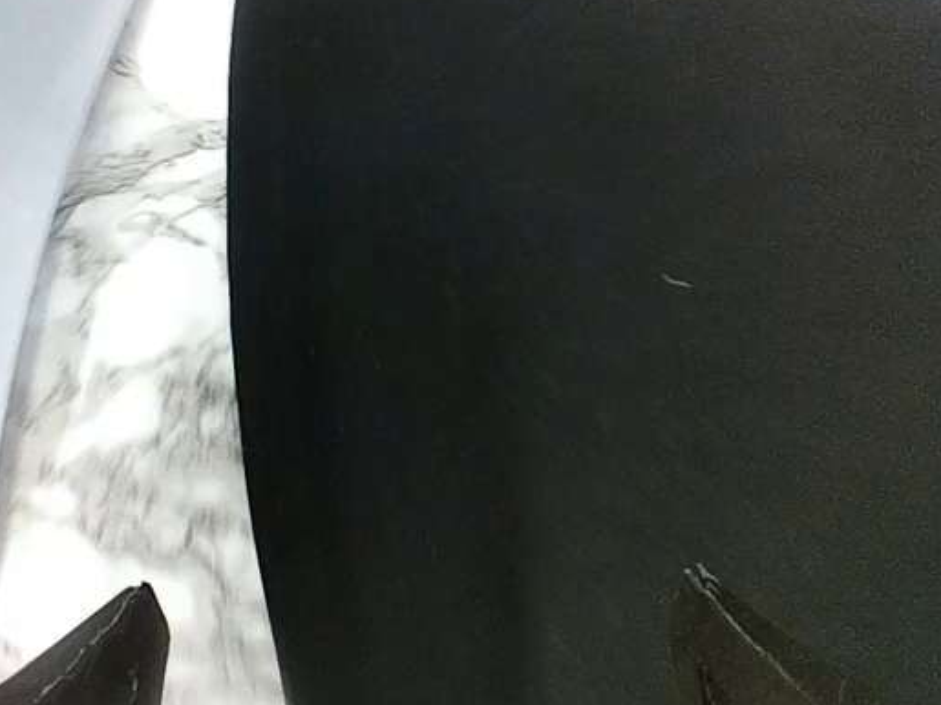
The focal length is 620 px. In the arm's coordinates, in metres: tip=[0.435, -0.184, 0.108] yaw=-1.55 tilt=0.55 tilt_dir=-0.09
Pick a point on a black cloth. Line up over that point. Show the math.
Black cloth: at (607, 190)
Where the gripper would land: (401, 509)
Error right in the picture ≈ 0.074 m
Error up in the picture ≈ 0.105 m
Picture right, in the arm's axes = (cos(yaw), sin(yaw)) = (cos(-1.55), sin(-1.55)) = (0.021, -1.000)
Picture up, in the arm's axes = (-sin(yaw), cos(yaw)) = (1.000, 0.021)
Move = error right * picture right + error up * picture up = 0.074 * (0.021, -1.000) + 0.105 * (1.000, 0.021) = (0.107, -0.072) m
Goal = tip + move = (0.435, -0.184) + (0.107, -0.072) = (0.542, -0.256) m
Length of the move = sqrt(0.107^2 + (-0.072)^2) = 0.129 m
Already lined up (within 0.02 m)? 0.129 >= 0.02, so no
